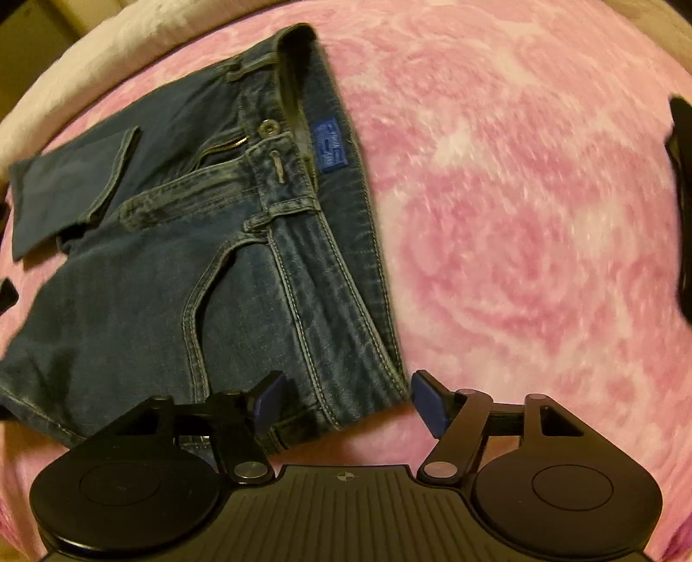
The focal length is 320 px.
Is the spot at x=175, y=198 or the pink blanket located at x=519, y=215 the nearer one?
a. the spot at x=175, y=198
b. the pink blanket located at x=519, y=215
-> b.
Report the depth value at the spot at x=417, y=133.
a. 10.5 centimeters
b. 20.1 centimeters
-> b.
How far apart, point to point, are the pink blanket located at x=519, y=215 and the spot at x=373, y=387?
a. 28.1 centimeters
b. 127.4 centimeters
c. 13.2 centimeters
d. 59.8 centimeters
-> c.
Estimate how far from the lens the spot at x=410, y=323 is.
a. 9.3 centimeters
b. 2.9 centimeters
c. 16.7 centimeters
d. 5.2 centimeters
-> c.
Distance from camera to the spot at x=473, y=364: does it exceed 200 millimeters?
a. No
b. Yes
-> a.
